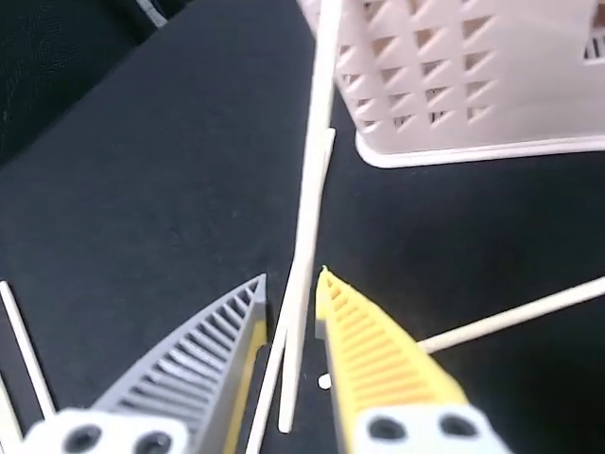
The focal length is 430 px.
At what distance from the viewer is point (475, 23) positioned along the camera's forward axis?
0.15 meters

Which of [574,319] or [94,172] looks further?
[94,172]

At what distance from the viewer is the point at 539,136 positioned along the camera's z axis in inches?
7.97

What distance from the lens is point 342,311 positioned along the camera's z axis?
0.375 ft

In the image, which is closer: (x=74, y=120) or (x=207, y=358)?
(x=207, y=358)

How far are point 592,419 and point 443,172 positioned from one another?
0.12m

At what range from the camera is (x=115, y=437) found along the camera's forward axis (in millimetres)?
70

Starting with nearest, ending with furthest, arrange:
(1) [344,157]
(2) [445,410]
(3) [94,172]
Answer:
1. (2) [445,410]
2. (1) [344,157]
3. (3) [94,172]

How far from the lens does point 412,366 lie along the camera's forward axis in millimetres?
92

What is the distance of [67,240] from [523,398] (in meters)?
0.29

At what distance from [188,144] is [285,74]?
0.08 metres

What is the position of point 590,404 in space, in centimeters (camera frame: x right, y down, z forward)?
(11.3, 6.9, 16.2)

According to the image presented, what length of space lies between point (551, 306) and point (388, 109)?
109mm

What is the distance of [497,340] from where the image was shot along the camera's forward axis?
0.597 ft

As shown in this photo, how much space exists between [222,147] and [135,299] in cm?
11.2

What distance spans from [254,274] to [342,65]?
0.12 metres

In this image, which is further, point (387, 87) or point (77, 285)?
point (77, 285)

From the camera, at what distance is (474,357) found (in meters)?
0.18

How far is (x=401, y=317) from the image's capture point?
20.0 centimetres

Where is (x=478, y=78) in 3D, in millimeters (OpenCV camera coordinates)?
(75, -57, 172)

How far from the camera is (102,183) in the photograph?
1.034 feet

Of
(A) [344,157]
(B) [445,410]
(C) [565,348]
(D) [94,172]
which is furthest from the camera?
(D) [94,172]

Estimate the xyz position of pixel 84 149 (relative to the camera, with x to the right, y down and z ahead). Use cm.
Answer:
(-16.3, -5.7, 33.9)
